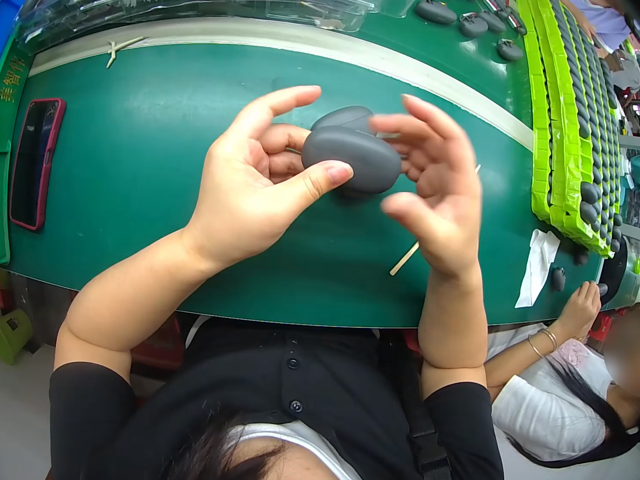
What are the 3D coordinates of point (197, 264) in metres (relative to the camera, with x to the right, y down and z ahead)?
(-0.082, 0.016, 0.165)

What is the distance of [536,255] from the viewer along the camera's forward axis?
1.180ft

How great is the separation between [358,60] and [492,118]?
21.1 centimetres

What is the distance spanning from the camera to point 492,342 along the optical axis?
19.65 inches

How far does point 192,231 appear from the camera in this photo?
0.539 ft

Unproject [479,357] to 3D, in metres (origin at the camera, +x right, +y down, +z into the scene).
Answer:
(0.206, 0.143, 0.268)

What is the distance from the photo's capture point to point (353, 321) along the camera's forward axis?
30.3cm

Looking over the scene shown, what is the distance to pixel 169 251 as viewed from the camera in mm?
166

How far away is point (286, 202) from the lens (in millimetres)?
153

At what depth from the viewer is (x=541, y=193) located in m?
0.31

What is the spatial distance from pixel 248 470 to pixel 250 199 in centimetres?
19.0

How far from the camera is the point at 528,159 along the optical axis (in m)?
0.33

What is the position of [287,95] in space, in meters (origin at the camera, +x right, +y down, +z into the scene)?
(-0.019, -0.092, 0.150)

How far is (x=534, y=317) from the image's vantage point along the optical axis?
16.65 inches
